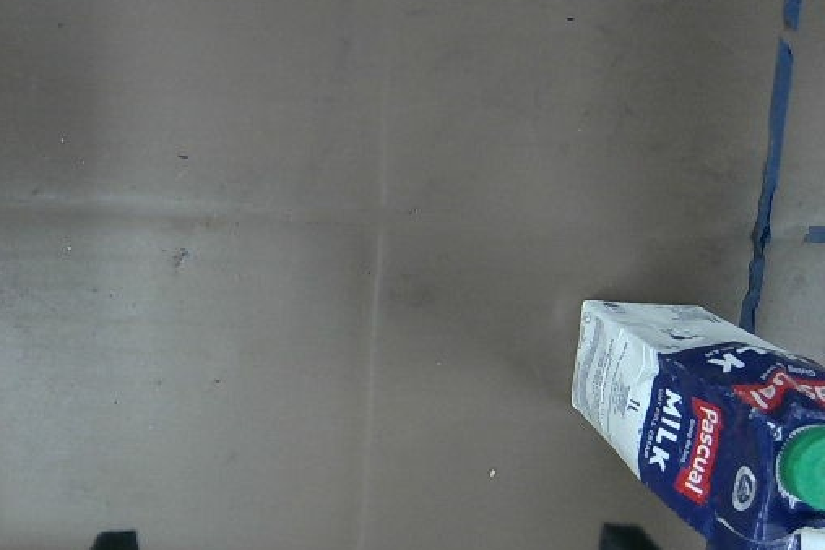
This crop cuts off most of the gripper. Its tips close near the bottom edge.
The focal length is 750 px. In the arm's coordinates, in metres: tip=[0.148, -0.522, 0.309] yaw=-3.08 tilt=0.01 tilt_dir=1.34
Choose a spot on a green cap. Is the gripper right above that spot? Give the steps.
Green cap: at (801, 461)
Going straight down, the gripper lands at: (334, 311)
Gap right in the picture ≈ 0.171 m
Gap up in the picture ≈ -0.031 m
Picture right, in the arm's axes = (cos(yaw), sin(yaw)) = (cos(-3.08), sin(-3.08)) = (-0.998, -0.062)
Picture up, in the arm's axes = (-sin(yaw), cos(yaw)) = (0.062, -0.998)
Move = gap right · picture right + gap up · picture up = 0.171 · (-0.998, -0.062) + (-0.031) · (0.062, -0.998) = (-0.173, 0.020) m
Goal = tip + move = (0.148, -0.522) + (-0.173, 0.020) = (-0.025, -0.502) m
Length of the move = √((-0.173)² + 0.020²) = 0.174 m
Lined up (within 0.02 m)? 0.174 ≥ 0.02, so no
